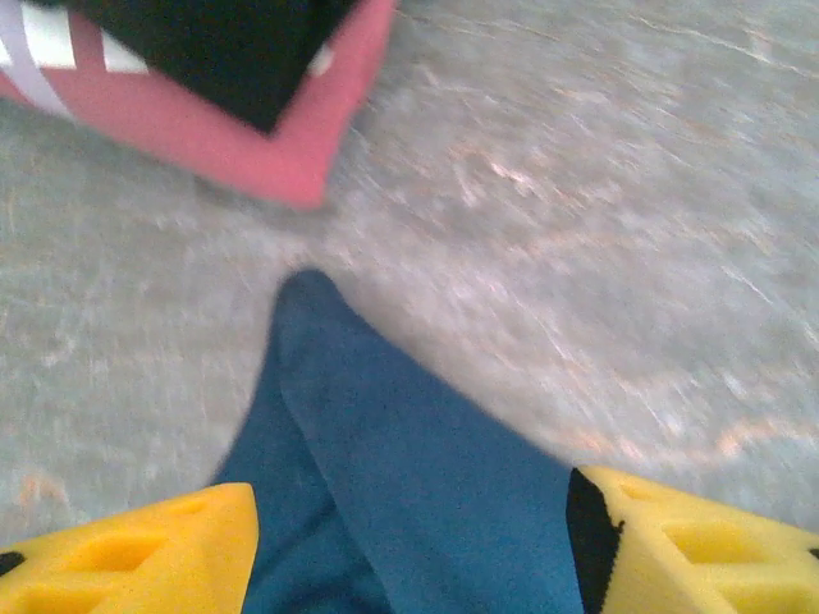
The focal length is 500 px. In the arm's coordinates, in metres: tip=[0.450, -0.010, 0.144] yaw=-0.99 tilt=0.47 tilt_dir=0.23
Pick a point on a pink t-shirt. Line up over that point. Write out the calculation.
Pink t-shirt: pixel (288, 122)
Going straight down, the gripper lands at: (366, 392)
Gap right in the image ≈ -0.025 m
Gap up in the image ≈ 0.089 m
Image right, in the arm's axes = (cos(yaw), sin(yaw)) = (cos(-0.99), sin(-0.99)) = (0.549, -0.836)
Image up, in the arm's axes = (-sin(yaw), cos(yaw)) = (0.836, 0.549)
Move = gap right × image right + gap up × image up = -0.025 × (0.549, -0.836) + 0.089 × (0.836, 0.549) = (0.061, 0.070) m
Goal = tip + move = (0.450, -0.010) + (0.061, 0.070) = (0.511, 0.060) m
Distance to move = √(0.061² + 0.070²) = 0.093 m
Lined up to begin with (within 0.02 m)? 0.093 ≥ 0.02, so no
